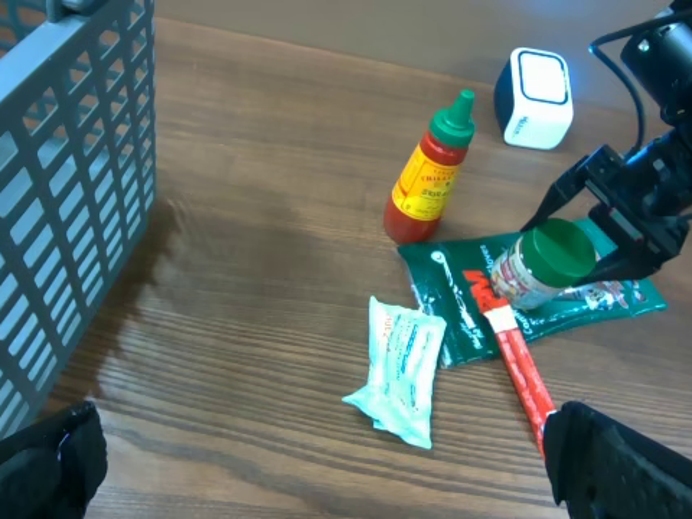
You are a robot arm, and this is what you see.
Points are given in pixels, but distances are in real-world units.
Pixel <54, 134> and pixel <413, 241> are 0.364 m apart.
Pixel <463, 142> and pixel <681, 191> are 0.170 m apart.
Pixel <297, 274> and pixel <369, 462> are 0.191 m apart.
From the viewpoint of this photo, pixel <463, 142> is 0.425 m away.
Between pixel <297, 274> and pixel <681, 191>, the one closer to the camera is pixel <681, 191>.
The z-distance from the camera to pixel <5, 395> is 0.279 m.
The camera's distance to pixel <413, 241> comes out to 0.524 m.
